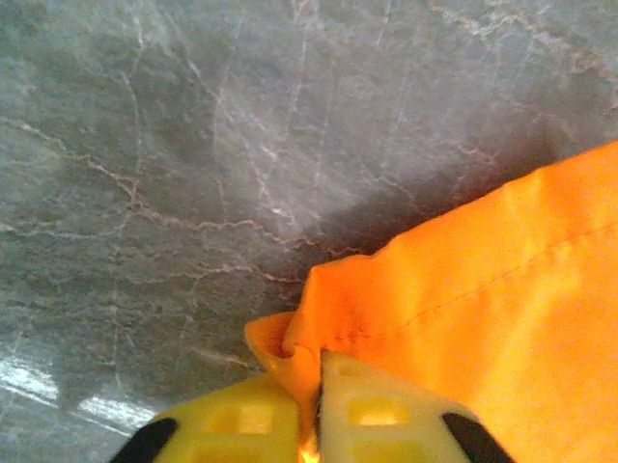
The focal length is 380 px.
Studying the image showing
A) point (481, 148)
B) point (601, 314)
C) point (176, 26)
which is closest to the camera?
point (176, 26)

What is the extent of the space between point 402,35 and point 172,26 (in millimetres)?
49

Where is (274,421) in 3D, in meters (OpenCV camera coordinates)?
(-0.005, 0.032, 0.064)

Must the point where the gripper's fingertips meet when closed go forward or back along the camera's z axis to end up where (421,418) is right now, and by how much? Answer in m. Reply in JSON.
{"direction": "back", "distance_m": 0.031}

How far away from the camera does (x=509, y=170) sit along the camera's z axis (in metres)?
0.109

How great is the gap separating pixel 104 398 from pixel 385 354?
0.227 feet

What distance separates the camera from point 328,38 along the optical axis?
0.259 ft

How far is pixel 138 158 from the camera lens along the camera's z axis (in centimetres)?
7.2

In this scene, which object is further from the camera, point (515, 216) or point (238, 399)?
point (515, 216)

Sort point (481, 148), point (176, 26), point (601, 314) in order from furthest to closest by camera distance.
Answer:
1. point (601, 314)
2. point (481, 148)
3. point (176, 26)

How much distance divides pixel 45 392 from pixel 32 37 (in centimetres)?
6.8

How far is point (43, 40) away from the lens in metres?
0.062

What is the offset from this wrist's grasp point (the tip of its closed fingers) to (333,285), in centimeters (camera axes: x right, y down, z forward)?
(0.6, -2.2, 0.0)

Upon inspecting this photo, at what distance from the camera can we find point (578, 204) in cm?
11.2

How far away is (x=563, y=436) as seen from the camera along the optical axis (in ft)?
0.474

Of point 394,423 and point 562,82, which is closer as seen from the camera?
point 394,423

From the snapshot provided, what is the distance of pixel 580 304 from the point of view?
12.5 centimetres

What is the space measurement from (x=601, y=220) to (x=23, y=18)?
14.9 centimetres

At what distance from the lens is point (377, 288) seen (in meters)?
0.098

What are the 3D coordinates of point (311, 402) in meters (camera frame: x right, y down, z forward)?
(0.001, 0.034, 0.076)

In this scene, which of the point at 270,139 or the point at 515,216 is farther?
the point at 515,216

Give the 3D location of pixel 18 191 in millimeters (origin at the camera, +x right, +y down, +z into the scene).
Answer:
(-51, -7, 67)

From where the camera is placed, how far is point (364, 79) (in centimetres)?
8.5

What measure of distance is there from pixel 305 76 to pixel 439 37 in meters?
0.035

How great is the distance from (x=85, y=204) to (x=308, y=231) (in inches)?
1.84

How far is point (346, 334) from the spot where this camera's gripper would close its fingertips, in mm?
13

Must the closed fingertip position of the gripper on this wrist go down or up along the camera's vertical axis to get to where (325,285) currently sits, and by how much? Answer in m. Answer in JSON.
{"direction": "up", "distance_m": 0.022}
